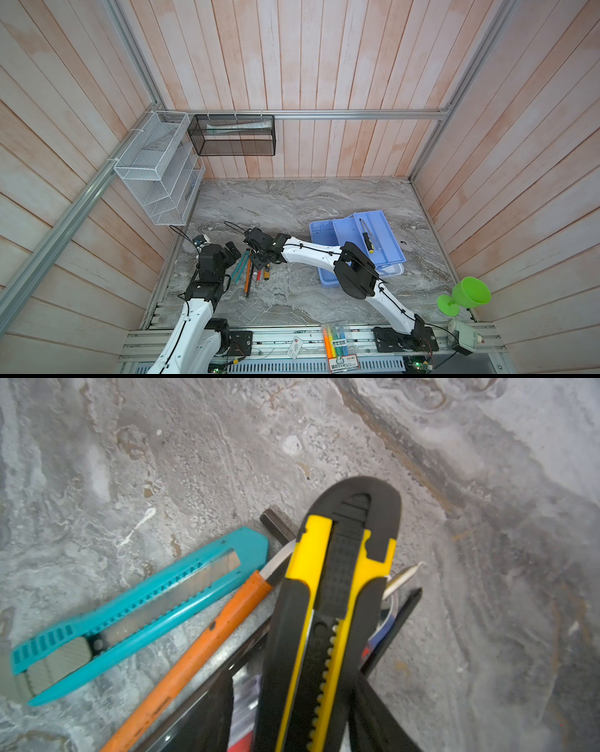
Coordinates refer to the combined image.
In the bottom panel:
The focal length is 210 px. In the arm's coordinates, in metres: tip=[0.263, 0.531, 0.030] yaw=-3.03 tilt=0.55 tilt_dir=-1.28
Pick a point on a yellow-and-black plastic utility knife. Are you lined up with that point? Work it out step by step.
Yellow-and-black plastic utility knife: at (338, 559)
Spot straight below the gripper: (282, 680)
Offset right in the picture ≈ 0.023 m
Offset up in the picture ≈ 0.050 m
Picture right, in the arm's axes = (cos(yaw), sin(yaw)) = (cos(-3.03), sin(-3.03)) = (-0.994, -0.111)
Picture up, in the arm's axes = (-sin(yaw), cos(yaw)) = (0.111, -0.994)
Move = offset right × picture right + offset up × picture up = 0.023 × (-0.994, -0.111) + 0.050 × (0.111, -0.994) = (-0.017, -0.052) m
Goal = tip + move = (0.263, 0.531) + (-0.017, -0.052) = (0.246, 0.479) m
Length of the move = √((-0.017)² + (-0.052)²) = 0.055 m
Lined up (within 0.02 m)? 0.055 ≥ 0.02, so no
